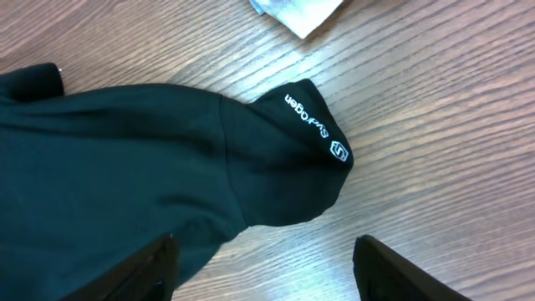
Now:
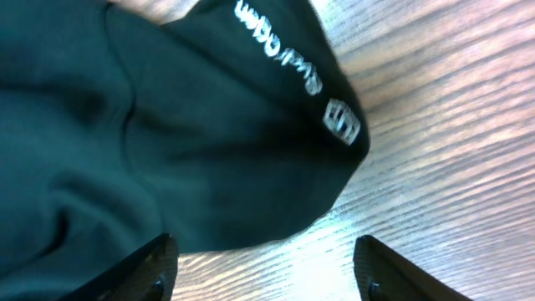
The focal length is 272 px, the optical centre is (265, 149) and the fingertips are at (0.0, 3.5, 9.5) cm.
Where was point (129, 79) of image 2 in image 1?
[224, 132]
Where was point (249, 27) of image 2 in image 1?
[292, 106]
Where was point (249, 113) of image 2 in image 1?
[288, 147]
